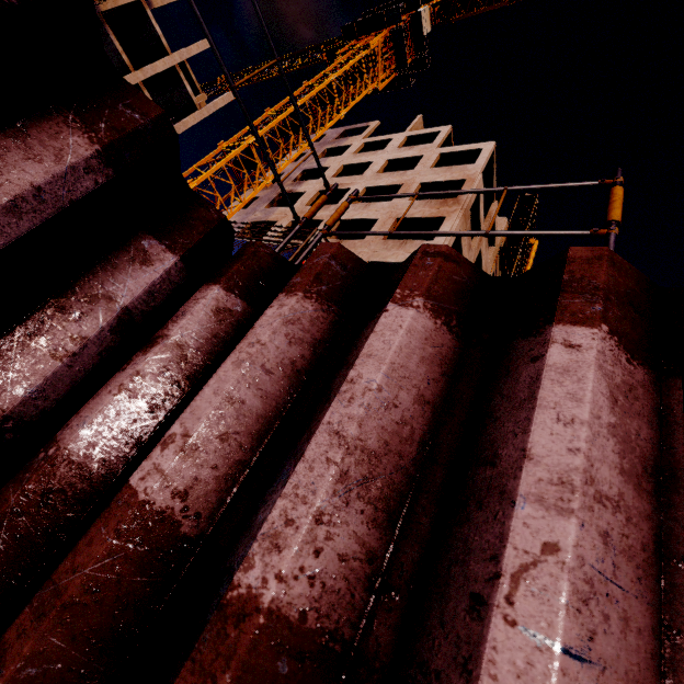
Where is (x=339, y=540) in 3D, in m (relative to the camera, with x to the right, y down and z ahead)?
(-0.01, 0.46, 0.82)

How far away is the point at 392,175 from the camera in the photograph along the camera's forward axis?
24.1m

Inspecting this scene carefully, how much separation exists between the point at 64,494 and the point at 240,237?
521cm

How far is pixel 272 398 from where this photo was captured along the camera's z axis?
1234 millimetres

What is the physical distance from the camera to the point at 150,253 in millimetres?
1611

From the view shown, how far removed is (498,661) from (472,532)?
22 cm

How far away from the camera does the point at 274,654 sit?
705mm

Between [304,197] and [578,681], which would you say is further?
[304,197]

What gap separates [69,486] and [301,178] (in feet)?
110

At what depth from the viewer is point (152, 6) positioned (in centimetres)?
3296

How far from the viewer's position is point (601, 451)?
76 cm

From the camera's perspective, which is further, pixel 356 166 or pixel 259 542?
pixel 356 166

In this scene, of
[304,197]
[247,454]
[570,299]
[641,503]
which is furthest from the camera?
[304,197]

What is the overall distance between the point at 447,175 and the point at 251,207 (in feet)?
50.3

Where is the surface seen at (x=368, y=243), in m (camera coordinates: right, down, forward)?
(1.48, -5.43, 19.26)

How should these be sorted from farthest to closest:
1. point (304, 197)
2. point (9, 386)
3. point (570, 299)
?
point (304, 197) > point (9, 386) > point (570, 299)

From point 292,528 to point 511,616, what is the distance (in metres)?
0.46

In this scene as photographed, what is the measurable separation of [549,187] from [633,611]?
2.26 meters

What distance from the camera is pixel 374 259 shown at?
18.1 m

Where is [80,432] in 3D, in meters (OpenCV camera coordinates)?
(-0.96, 0.33, 1.28)

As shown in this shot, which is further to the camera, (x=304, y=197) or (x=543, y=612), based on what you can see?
(x=304, y=197)

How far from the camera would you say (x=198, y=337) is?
1.56 m

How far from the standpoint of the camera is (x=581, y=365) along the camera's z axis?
864 millimetres
